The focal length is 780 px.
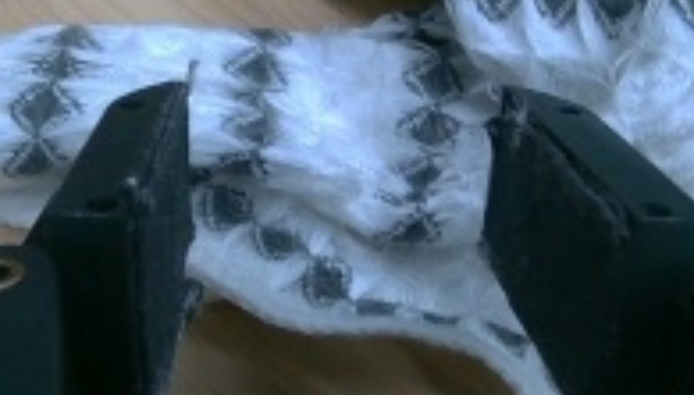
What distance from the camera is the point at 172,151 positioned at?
3.48 inches

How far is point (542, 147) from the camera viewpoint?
0.09 metres

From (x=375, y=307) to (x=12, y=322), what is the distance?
0.236ft

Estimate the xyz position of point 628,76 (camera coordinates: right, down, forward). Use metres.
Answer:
(0.041, -0.018, 0.118)

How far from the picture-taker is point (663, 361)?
7.8 cm

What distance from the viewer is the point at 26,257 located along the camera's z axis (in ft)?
0.23

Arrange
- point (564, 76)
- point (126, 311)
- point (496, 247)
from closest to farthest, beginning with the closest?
1. point (126, 311)
2. point (496, 247)
3. point (564, 76)

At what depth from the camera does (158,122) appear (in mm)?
87

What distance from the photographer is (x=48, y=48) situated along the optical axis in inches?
4.93

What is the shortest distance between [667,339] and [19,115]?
0.305 feet

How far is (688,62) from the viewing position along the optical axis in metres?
0.12

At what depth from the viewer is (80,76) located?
0.399 ft

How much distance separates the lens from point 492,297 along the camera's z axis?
131 millimetres

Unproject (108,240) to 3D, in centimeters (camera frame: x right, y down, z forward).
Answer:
(-2.2, 0.4, 7.0)

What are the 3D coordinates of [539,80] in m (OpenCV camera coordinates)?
(0.031, -0.019, 0.128)

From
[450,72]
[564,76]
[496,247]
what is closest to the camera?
[496,247]

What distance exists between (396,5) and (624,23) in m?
0.07

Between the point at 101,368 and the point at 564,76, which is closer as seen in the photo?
the point at 101,368

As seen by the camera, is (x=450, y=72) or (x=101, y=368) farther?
(x=450, y=72)

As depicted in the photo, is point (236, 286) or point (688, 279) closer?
point (688, 279)

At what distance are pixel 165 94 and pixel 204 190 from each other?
3.5 centimetres

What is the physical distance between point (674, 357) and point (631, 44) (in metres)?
0.06

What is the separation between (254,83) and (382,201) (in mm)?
31
